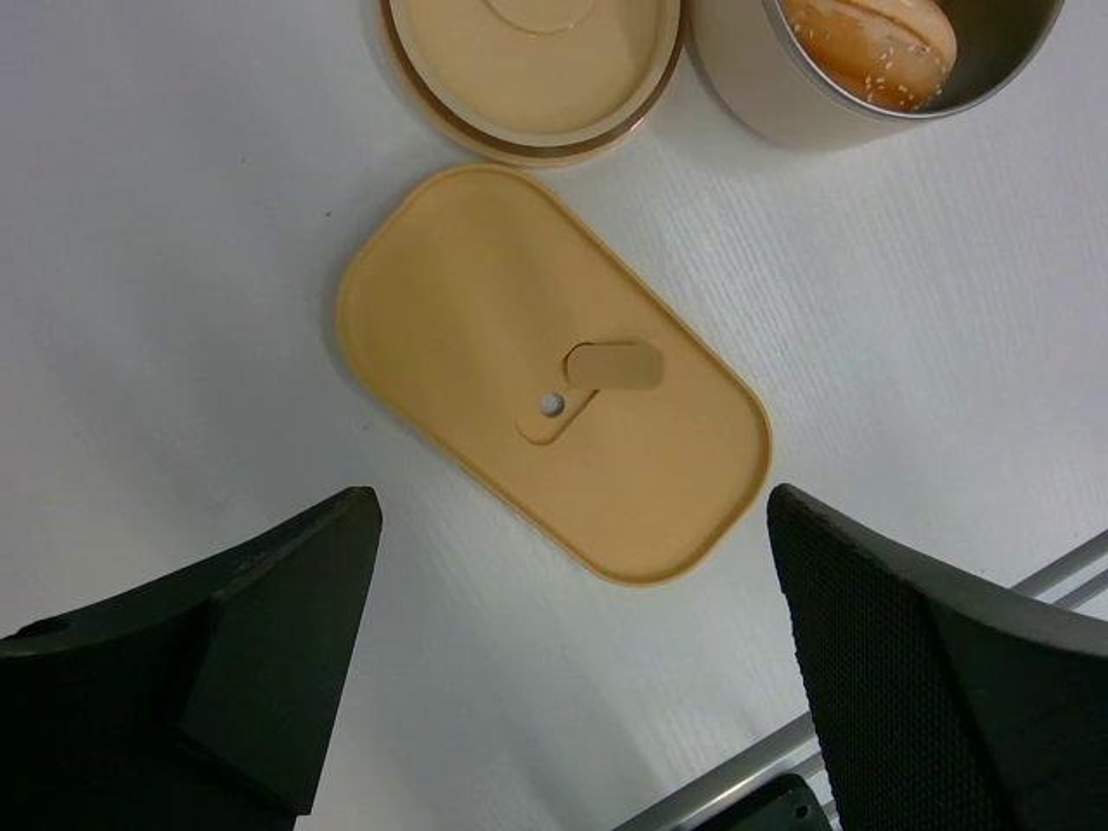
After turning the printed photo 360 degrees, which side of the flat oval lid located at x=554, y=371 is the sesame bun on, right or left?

right

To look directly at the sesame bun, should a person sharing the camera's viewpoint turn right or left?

right

